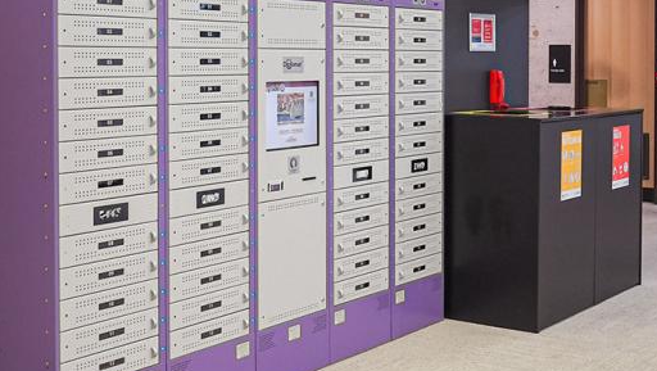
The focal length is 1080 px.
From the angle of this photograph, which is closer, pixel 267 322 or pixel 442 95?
pixel 267 322

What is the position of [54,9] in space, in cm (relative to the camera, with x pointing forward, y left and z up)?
(351, 88, 57)

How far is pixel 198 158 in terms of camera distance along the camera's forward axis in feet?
13.5

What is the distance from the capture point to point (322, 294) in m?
4.78

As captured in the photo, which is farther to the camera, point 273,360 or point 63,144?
point 273,360

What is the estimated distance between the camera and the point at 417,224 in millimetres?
5364

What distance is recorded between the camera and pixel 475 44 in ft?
19.8

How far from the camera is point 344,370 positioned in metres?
4.79

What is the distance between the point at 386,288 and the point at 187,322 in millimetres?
1350

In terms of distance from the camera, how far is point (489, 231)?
18.1ft

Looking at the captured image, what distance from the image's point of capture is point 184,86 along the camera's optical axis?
4.01 metres

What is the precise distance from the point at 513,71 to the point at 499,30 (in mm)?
306

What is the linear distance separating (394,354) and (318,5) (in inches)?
64.7

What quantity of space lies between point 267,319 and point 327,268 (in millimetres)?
436

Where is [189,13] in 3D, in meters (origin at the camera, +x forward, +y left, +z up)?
(4.00, 0.51, 0.63)

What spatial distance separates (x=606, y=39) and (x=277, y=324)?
255 inches

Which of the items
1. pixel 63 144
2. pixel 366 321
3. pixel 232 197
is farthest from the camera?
pixel 366 321

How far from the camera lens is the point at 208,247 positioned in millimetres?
4180

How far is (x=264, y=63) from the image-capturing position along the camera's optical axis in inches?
172

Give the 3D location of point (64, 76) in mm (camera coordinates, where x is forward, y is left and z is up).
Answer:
(3563, 861, 357)

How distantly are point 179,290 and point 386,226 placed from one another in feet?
4.56

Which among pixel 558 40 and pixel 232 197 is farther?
pixel 558 40

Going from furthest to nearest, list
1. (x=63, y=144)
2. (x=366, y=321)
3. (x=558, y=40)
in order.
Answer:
1. (x=558, y=40)
2. (x=366, y=321)
3. (x=63, y=144)
